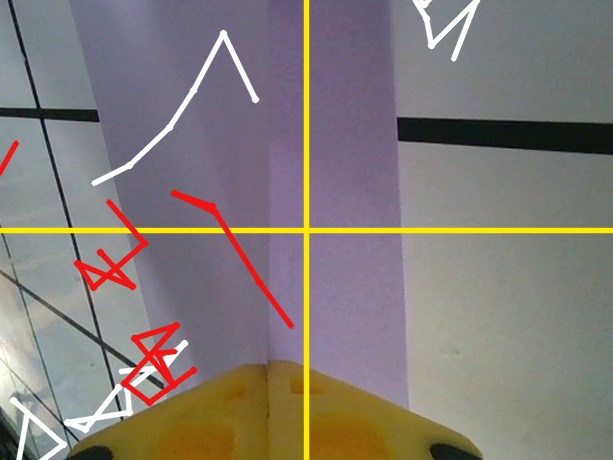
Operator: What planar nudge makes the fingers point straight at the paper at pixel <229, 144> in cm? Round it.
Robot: 1cm left, 3cm up
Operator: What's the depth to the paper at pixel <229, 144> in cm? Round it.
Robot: 11cm
